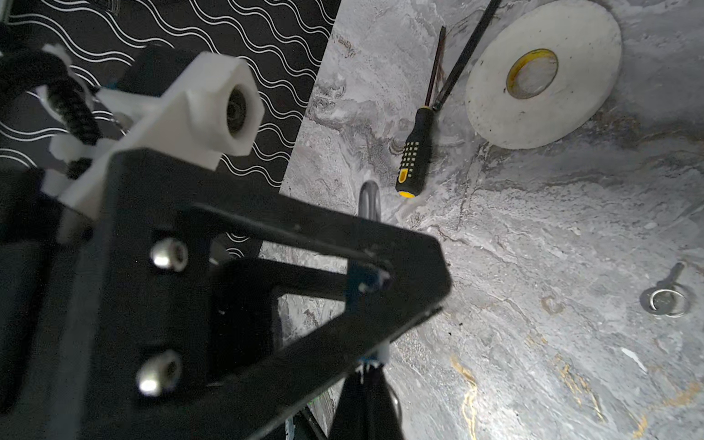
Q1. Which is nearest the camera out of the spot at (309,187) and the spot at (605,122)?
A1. the spot at (605,122)

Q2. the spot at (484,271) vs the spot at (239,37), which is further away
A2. the spot at (239,37)

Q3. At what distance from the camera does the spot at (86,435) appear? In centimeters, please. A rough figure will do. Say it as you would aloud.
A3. five centimetres

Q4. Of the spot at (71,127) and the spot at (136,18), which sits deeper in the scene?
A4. the spot at (136,18)

